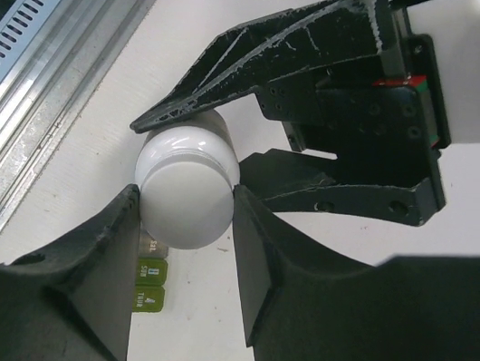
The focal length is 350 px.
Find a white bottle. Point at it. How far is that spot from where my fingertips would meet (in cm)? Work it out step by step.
Where the fingertips would meet: pixel (188, 194), depth ≈ 14.9 cm
White bottle: pixel (187, 167), depth ≈ 13.6 cm
Forward = object depth - fingertip depth = 13.6 - 14.9 = -1.3 cm
Right of the fingertips ≈ 0.0 cm
Down from the fingertips ≈ -1.2 cm
Straight-line distance = √(forward² + right² + down²) = √((-1.3)² + 0.0² + (-1.2)²) = 1.8 cm
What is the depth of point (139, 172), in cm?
15.6
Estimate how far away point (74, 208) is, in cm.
39.6
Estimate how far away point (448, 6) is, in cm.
12.0
